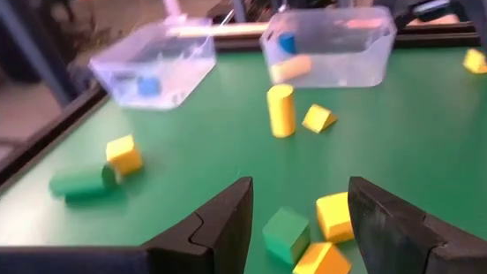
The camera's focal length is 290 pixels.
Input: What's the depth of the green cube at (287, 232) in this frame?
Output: It's about 23.6 centimetres away.
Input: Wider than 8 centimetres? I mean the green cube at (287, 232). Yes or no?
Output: no
